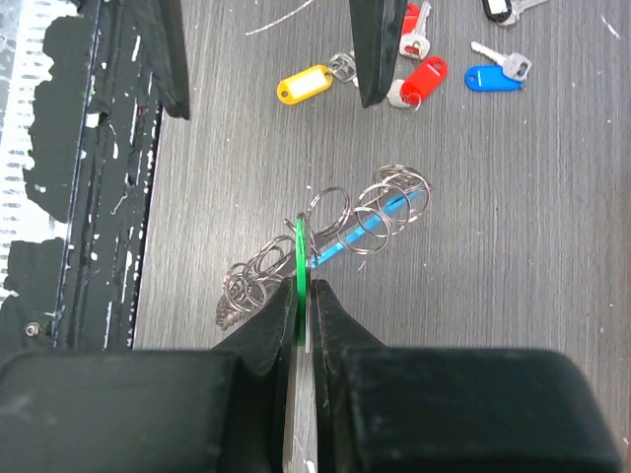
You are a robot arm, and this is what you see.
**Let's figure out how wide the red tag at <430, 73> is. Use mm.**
21 millimetres.

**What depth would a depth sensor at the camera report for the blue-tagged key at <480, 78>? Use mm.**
321 millimetres.

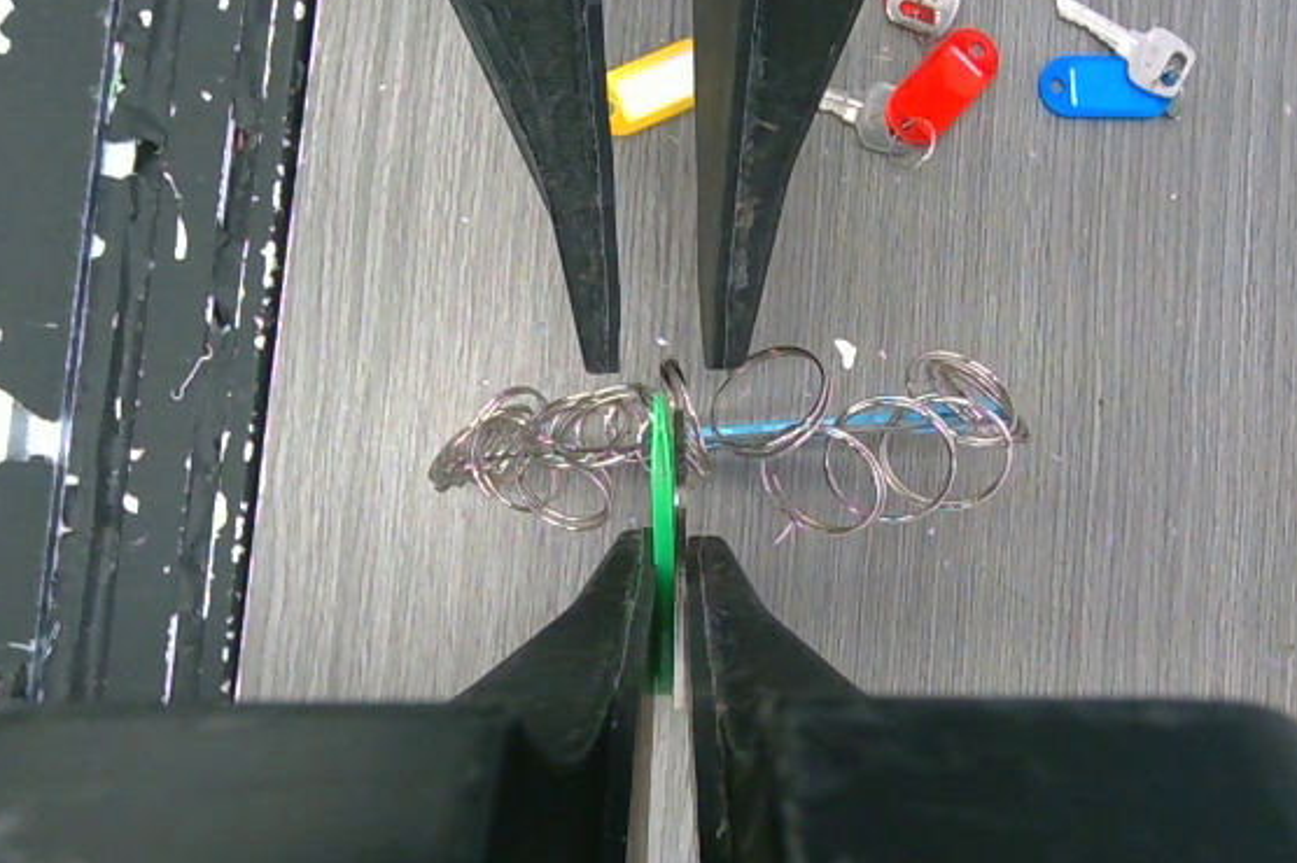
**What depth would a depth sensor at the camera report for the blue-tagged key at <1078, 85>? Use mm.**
318 millimetres.

